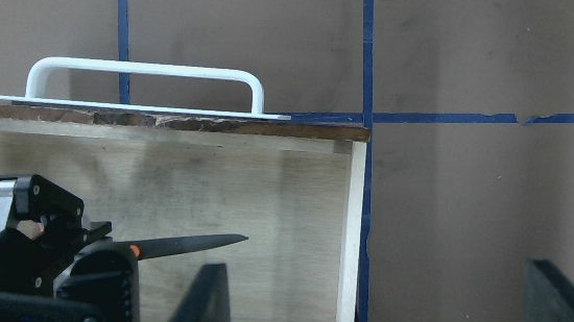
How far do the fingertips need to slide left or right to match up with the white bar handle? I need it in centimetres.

Left: 23.3 centimeters.

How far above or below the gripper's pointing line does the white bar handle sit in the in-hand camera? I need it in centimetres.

Up: 4.8 centimeters.

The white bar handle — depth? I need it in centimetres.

Approximately 35.3 centimeters.

